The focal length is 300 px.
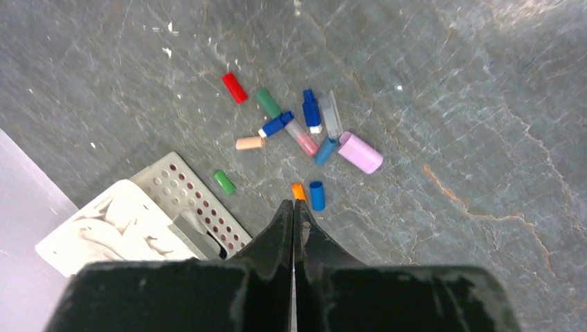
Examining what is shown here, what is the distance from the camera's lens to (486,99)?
241 mm

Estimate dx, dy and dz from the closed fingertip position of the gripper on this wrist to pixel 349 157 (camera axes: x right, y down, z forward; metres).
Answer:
(0.051, -0.028, 0.136)

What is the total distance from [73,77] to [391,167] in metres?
0.381

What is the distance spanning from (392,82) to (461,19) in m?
0.065

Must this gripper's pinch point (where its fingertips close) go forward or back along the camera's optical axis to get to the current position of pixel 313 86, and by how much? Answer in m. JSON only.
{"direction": "forward", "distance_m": 0.127}

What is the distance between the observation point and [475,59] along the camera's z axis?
0.229m

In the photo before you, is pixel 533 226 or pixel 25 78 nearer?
pixel 533 226

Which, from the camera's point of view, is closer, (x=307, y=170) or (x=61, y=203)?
(x=307, y=170)

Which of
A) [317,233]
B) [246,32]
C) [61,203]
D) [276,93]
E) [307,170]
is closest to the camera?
[317,233]

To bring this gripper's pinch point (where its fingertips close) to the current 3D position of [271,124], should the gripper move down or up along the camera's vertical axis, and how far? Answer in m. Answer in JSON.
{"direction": "up", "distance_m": 0.060}

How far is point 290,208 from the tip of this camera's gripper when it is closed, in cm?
2.2

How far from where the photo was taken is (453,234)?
0.317 metres

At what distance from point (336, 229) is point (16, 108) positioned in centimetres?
46.5

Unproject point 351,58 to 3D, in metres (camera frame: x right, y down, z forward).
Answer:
(0.045, -0.092, 0.254)

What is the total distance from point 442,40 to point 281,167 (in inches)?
7.65

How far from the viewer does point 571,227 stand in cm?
27.7

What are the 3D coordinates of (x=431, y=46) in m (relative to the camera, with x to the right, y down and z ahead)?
(0.104, -0.094, 0.233)

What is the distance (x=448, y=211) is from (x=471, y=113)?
4.20 inches

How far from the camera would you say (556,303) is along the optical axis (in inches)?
12.84

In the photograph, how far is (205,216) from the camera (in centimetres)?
35.7

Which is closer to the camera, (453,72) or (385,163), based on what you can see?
(453,72)

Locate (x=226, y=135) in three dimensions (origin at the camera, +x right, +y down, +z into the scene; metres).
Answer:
(-0.081, -0.035, 0.335)

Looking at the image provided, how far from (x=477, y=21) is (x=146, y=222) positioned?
347mm

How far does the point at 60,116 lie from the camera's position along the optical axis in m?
0.395

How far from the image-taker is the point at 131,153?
15.48 inches

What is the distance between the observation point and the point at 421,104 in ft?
0.844

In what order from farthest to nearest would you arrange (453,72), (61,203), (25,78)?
(61,203)
(25,78)
(453,72)
